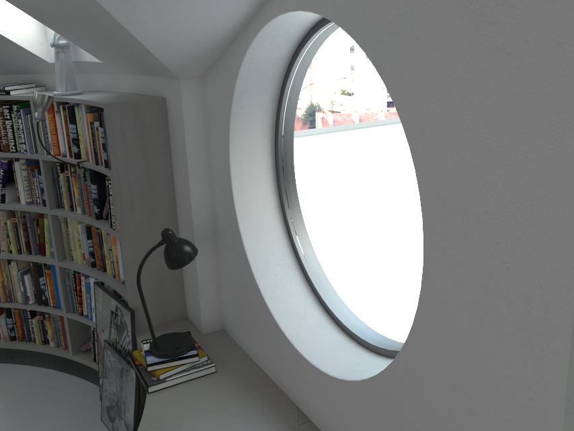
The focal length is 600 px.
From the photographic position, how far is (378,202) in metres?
20.7

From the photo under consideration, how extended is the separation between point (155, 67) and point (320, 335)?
1595 mm

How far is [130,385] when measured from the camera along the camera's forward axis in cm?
352

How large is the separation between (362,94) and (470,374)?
28509mm

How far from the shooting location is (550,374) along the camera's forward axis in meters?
1.46

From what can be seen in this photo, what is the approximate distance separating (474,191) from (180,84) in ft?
6.40

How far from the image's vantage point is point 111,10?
7.03 feet

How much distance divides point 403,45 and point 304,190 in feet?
60.2

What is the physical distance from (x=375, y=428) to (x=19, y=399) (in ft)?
9.74

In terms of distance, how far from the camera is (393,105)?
2955cm

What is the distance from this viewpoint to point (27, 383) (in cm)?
437

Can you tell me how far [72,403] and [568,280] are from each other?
12.0 ft

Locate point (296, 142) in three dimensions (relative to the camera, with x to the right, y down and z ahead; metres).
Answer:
(0.30, -2.46, 19.94)

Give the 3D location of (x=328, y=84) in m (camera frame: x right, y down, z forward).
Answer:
(2.02, -6.41, 28.95)

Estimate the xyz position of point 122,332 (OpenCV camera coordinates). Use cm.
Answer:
(-99, 71, 363)

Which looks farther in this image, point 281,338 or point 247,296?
point 247,296

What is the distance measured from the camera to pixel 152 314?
11.9 feet

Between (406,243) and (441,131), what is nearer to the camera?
(441,131)

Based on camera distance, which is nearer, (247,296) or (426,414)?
(426,414)

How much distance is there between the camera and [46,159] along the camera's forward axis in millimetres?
3919

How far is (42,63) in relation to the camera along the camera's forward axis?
4.01 metres

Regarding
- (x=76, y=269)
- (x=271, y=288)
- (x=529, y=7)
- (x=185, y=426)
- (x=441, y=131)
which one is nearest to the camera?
(x=529, y=7)

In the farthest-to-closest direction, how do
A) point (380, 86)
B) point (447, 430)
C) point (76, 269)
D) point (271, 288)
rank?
1. point (380, 86)
2. point (76, 269)
3. point (271, 288)
4. point (447, 430)
